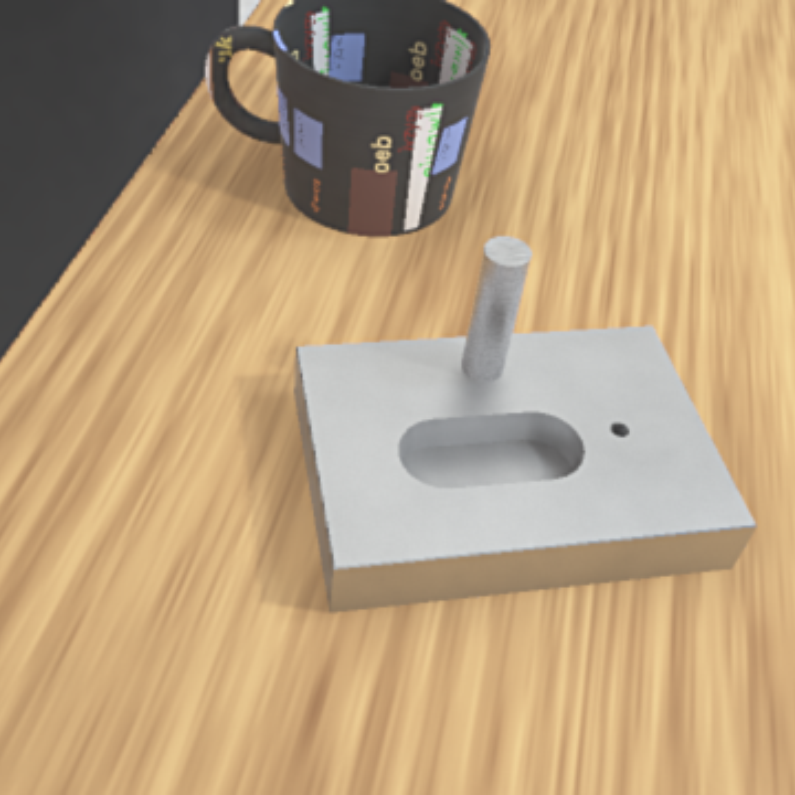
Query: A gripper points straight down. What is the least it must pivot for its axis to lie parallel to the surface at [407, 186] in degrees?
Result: 5
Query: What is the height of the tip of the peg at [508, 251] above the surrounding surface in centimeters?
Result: 5.1
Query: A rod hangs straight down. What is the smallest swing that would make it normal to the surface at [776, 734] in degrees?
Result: 0
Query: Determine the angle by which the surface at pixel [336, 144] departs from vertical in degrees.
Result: 4
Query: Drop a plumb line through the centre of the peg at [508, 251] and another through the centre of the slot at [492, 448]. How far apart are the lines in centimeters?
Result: 3.8
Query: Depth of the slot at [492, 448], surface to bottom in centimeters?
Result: 1.4
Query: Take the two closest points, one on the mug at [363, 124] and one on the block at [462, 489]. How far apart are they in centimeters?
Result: 8.7
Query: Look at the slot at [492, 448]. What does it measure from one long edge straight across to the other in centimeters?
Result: 2.9
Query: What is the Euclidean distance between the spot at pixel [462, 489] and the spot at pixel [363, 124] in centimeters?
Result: 15.9
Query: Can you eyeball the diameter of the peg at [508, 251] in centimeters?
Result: 1.5
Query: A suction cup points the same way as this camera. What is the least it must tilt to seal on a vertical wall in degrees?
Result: 46
